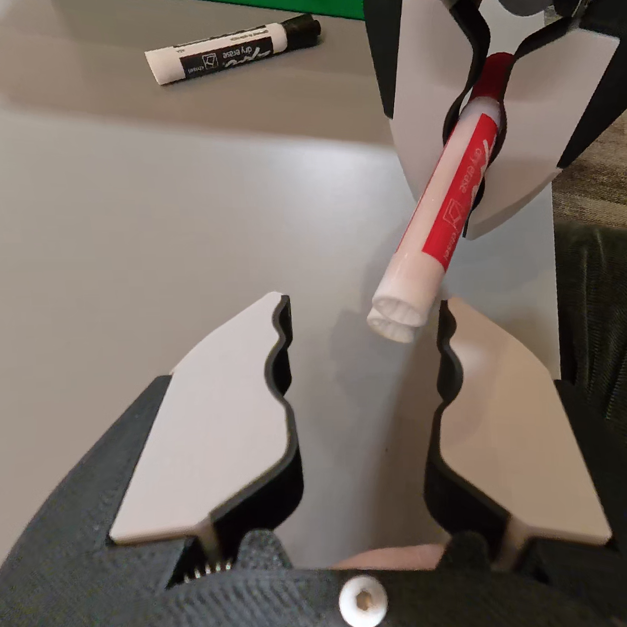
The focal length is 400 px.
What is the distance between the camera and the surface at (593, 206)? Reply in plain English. From where the picture was taken, the surface at (593, 206) is about 110.5 cm away.
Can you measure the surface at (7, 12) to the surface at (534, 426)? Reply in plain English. The direct distance between the surface at (7, 12) and the surface at (534, 426) works out to 43.7 cm.
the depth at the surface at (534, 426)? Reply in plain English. From the lens, the surface at (534, 426) is about 7.3 cm away.
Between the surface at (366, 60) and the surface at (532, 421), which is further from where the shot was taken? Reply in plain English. Of the surface at (532, 421) and the surface at (366, 60), the one sitting further away is the surface at (366, 60).
